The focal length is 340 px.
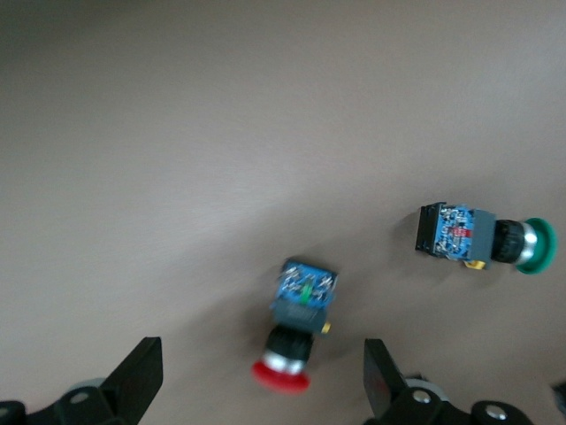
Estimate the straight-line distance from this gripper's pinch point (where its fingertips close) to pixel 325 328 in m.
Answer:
0.063

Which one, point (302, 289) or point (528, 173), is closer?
point (302, 289)

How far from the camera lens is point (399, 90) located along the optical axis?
250 millimetres

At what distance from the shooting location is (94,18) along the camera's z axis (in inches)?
9.45

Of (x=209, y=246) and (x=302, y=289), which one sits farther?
(x=209, y=246)

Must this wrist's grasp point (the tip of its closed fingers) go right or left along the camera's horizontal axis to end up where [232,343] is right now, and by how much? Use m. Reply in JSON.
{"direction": "left", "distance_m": 0.027}

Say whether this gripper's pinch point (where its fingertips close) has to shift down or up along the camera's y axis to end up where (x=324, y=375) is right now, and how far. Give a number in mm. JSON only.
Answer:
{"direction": "down", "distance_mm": 51}

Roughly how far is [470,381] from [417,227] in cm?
11.8

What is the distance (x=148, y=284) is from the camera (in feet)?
0.778

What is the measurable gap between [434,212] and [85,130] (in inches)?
9.70

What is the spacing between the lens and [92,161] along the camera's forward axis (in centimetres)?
23.8

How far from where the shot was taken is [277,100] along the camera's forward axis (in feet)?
0.804

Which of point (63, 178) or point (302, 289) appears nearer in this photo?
point (302, 289)

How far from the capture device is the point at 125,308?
0.774 ft

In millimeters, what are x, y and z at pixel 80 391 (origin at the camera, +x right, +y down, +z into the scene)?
(-63, 54, 104)

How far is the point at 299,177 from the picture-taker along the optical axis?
0.802 feet

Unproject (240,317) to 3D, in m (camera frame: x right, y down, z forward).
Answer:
(-0.032, 0.071, 0.240)

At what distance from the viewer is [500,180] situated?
25.2 cm

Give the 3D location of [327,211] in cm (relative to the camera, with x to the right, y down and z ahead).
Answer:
(3.0, -0.4, 24.5)

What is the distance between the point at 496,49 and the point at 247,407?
0.319 m

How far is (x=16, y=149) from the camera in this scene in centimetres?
23.5

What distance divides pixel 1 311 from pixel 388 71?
0.319 m

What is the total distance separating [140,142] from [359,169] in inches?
6.16

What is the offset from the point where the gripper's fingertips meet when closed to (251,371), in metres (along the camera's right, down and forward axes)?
(-0.014, 0.046, 0.075)

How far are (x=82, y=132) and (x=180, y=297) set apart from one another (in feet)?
0.440
